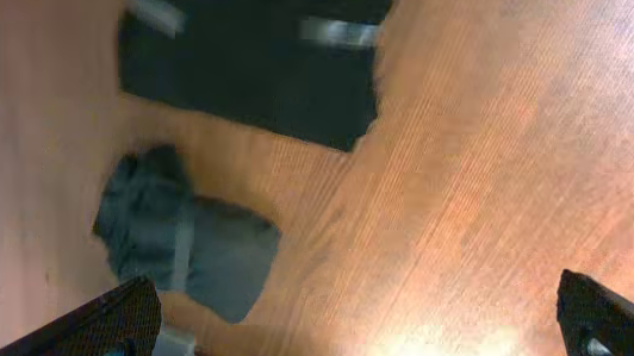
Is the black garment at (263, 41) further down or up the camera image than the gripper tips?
Up

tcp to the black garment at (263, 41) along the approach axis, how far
7.0 inches

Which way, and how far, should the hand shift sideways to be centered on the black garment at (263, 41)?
Left by 2.0 inches

